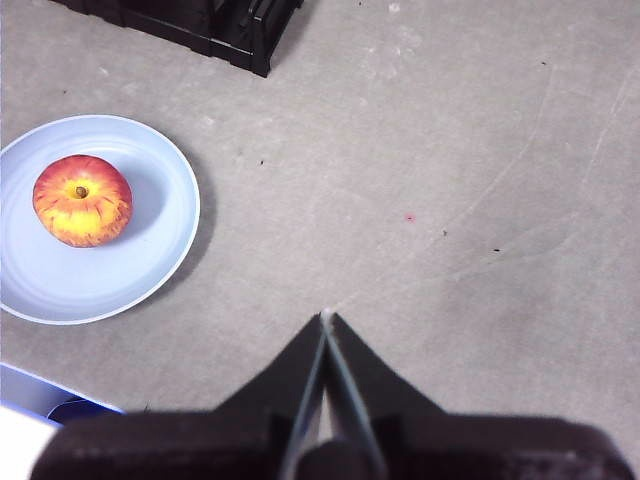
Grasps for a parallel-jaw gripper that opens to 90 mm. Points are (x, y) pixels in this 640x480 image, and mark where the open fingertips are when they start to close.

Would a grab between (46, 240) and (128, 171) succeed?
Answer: Yes

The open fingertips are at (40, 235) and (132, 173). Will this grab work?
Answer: Yes

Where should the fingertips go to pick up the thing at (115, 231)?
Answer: [[43, 241], [131, 171]]

